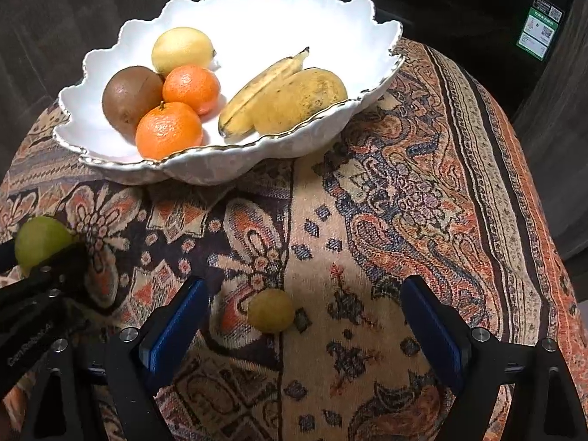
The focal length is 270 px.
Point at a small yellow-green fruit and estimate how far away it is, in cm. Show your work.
Position in the image: (270, 310)
Edge pixels: (246, 311), (295, 311)
Span in pixels = 295 - 246 = 49 px
Actual span: about 2.3 cm
Depth = focal length * actual span / span in pixels = 270 * 2.3 / 49 = 12.7 cm
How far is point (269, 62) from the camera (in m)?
0.24
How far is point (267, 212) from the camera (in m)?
0.16
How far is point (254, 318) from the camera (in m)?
0.12
